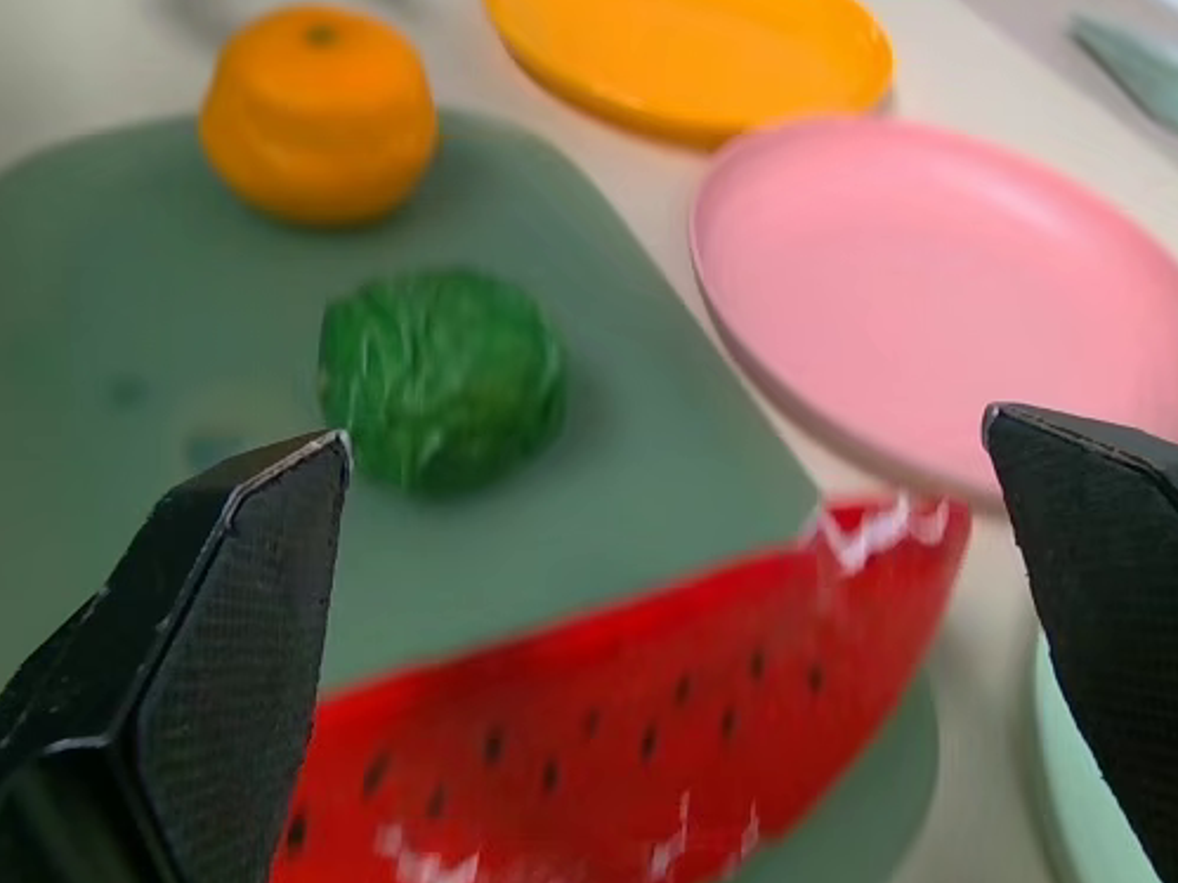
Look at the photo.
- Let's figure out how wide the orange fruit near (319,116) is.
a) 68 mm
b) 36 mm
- a)
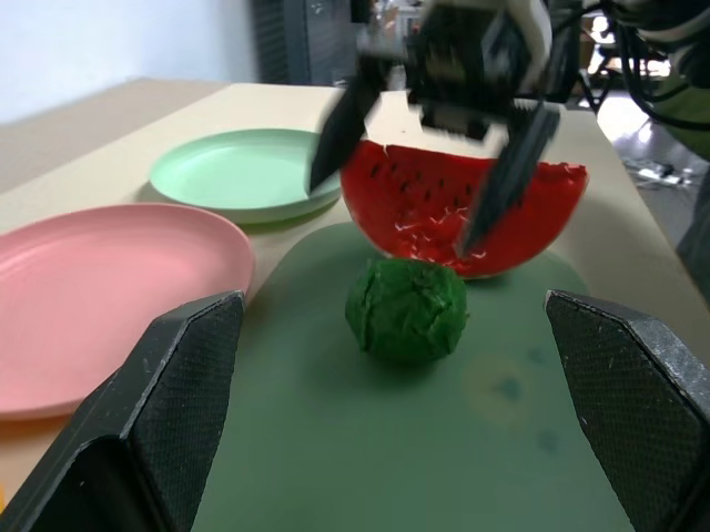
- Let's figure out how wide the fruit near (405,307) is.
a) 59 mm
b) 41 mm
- a)
